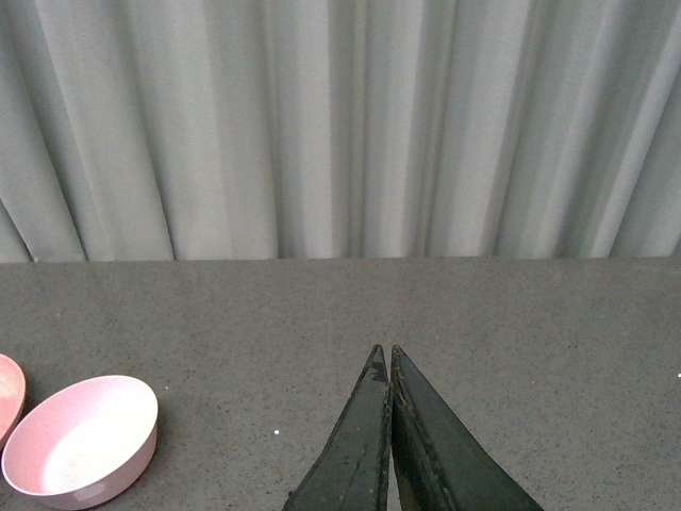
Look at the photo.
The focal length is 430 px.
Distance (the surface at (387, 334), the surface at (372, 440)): 49 cm.
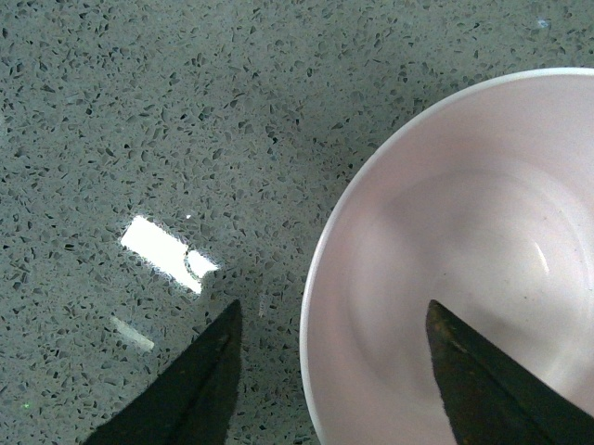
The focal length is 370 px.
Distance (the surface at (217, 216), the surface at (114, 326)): 5 cm.
